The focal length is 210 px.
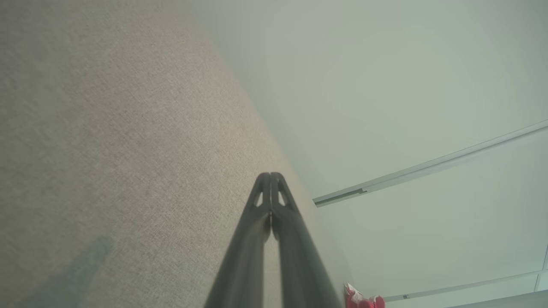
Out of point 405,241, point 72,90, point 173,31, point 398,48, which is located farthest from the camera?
point 405,241

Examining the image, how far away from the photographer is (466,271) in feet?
3.92

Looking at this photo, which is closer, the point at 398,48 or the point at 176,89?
the point at 176,89

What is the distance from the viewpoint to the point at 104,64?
0.17m

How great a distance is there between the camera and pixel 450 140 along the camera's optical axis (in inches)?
31.34

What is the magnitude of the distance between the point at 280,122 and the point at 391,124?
42.5 centimetres

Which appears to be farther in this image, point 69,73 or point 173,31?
point 173,31

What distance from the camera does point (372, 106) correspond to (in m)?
0.76

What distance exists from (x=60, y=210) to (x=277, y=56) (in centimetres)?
72.4

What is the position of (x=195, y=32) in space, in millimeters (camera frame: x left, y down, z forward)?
(131, -219, 343)

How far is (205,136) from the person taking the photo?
0.26 m

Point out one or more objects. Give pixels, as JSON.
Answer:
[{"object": "garment", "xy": [364, 301]}]

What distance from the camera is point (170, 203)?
0.607ft

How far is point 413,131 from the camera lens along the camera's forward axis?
0.80 m

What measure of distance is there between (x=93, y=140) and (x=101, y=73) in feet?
0.21

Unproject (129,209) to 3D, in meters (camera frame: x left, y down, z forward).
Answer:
(0.108, 0.035, 0.155)

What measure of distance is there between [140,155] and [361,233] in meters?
1.17

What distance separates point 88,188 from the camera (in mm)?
137
